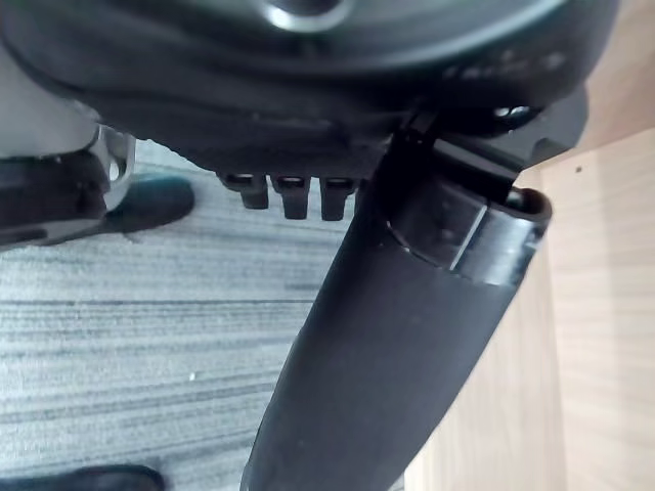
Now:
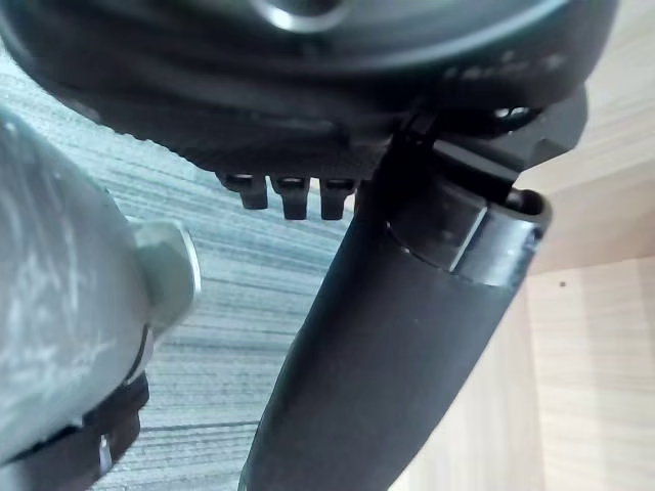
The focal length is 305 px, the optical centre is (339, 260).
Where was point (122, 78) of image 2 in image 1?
on the gripper
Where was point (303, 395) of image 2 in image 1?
on the gripper
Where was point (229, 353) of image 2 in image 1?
[244, 243]
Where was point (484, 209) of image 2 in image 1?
on the gripper
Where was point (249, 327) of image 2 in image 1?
[259, 221]
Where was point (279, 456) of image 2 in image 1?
on the gripper
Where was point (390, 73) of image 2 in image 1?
on the gripper
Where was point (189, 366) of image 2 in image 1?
[210, 253]
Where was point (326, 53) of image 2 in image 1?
on the gripper
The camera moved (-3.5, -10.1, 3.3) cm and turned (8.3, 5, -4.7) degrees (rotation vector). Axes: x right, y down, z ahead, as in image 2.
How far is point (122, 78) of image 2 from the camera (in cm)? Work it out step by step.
Same point in image 1: it moves with the camera, so can't triangulate
Depth by eye ≈ 3.9 cm
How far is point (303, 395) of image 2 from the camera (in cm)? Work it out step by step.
Same point in image 1: it moves with the camera, so can't triangulate
Depth by eye ≈ 6.2 cm
